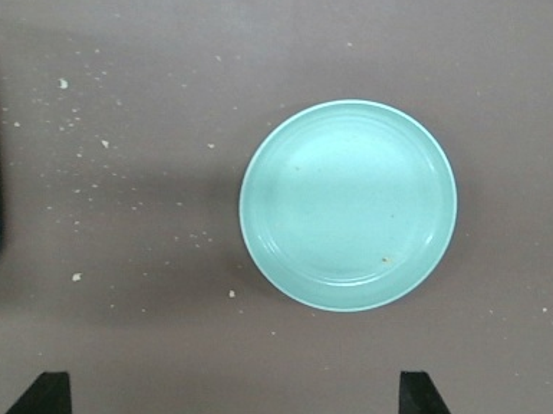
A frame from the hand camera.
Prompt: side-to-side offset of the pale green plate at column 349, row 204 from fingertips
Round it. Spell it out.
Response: Right: eight centimetres.

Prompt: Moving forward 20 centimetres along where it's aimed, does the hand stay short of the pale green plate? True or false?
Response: True.

